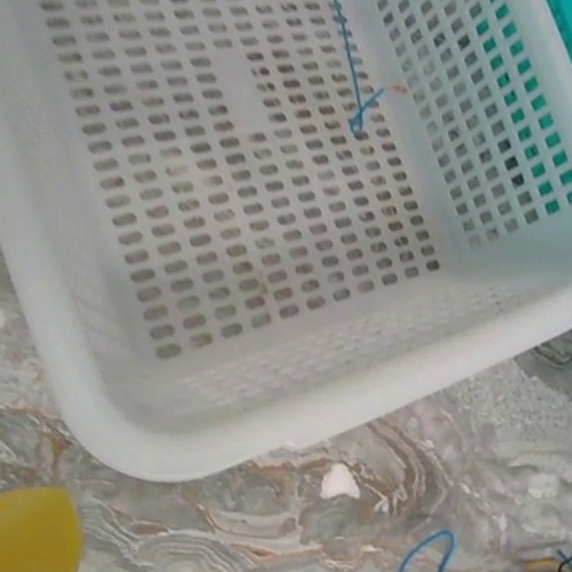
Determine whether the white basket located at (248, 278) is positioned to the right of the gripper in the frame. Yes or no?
no
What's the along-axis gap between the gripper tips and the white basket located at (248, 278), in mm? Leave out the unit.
222
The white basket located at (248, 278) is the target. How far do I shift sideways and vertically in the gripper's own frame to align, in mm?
left by 72, then down by 63
